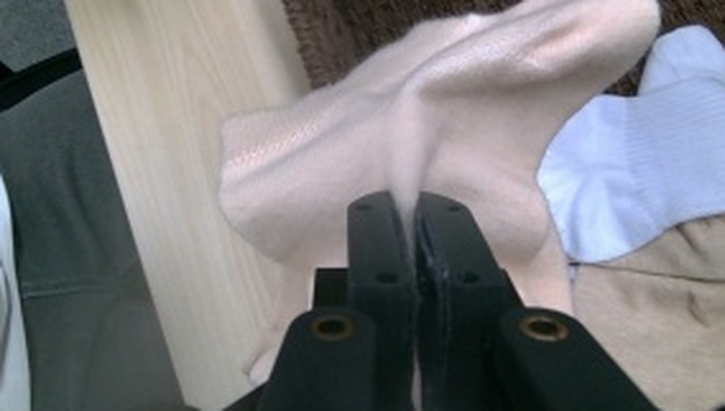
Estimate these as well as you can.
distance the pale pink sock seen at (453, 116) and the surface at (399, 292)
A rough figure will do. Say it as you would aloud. fifty-eight millimetres
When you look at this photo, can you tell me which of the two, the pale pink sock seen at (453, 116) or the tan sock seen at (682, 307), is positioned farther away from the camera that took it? the tan sock
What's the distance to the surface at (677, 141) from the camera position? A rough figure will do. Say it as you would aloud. two hundred sixty-two millimetres
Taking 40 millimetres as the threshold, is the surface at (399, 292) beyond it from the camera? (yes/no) yes
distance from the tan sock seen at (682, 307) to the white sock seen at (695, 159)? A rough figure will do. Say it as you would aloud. sixty-eight millimetres
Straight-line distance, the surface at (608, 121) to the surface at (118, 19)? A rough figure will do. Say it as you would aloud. three hundred eleven millimetres
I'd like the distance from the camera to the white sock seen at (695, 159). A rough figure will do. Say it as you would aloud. two hundred fifty-five millimetres
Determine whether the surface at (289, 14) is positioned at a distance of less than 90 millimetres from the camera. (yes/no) no
